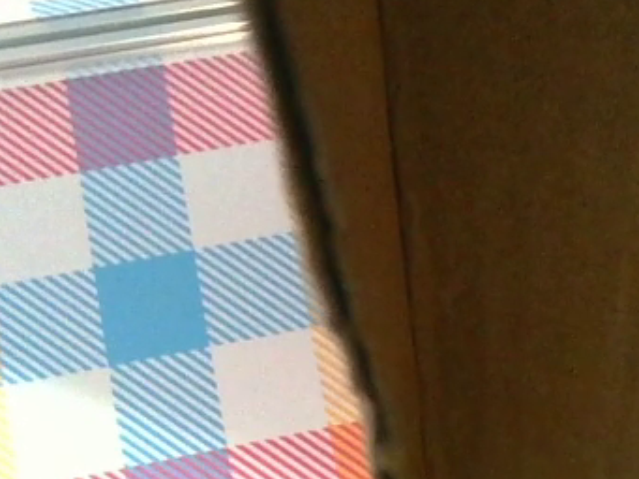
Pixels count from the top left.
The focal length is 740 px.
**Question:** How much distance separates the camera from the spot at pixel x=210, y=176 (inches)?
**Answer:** Around 26.7 in

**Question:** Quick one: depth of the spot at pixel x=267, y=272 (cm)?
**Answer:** Around 65.7 cm

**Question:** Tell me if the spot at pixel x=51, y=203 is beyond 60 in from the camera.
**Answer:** No

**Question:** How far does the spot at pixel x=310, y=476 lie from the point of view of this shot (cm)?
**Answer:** Around 61.5 cm

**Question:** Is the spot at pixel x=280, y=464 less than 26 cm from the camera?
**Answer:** No

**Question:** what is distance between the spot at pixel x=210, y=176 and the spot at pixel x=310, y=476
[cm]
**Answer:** Around 27.7 cm

